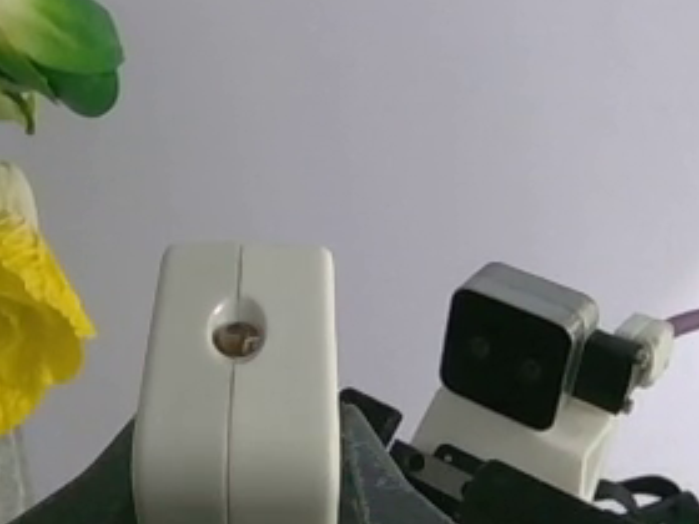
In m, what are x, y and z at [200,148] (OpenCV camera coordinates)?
(-0.144, -0.109, 0.942)

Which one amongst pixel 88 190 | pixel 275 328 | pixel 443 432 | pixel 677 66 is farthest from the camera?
pixel 677 66

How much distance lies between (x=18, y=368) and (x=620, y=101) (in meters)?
0.637

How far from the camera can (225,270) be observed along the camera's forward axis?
0.111 meters

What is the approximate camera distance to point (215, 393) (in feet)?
0.325

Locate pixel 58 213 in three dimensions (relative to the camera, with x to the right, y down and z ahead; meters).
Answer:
(-0.276, -0.046, 0.916)

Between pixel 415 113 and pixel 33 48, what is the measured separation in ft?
1.427

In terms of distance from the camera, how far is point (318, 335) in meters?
0.106

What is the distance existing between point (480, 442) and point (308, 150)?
65.7cm

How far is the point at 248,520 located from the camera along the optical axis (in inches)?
3.69

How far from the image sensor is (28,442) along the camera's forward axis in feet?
2.828

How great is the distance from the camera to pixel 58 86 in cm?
66.4

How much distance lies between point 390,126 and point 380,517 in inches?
34.51

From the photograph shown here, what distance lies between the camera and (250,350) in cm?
10.5

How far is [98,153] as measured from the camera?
3.063ft

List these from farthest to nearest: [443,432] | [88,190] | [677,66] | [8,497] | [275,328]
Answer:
1. [677,66]
2. [88,190]
3. [8,497]
4. [443,432]
5. [275,328]

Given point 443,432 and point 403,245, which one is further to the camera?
point 403,245

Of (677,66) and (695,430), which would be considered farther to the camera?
(677,66)

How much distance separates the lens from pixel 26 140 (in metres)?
0.930

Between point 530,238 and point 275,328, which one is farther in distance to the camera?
point 530,238

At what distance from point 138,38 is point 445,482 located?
0.762 m

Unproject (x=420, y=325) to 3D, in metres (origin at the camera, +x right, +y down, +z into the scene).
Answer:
(0.066, 0.060, 0.919)

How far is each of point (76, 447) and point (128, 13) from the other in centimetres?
43.0
